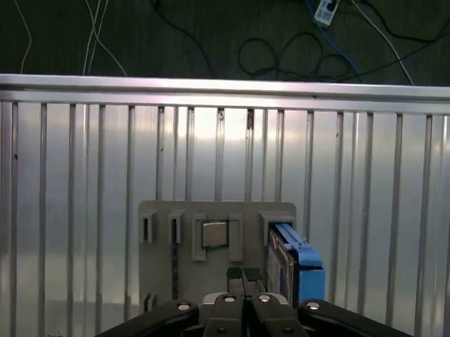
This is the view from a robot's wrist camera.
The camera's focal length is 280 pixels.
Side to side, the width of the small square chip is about 3 cm.
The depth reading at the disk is 23 cm.
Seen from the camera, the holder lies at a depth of 37 cm.
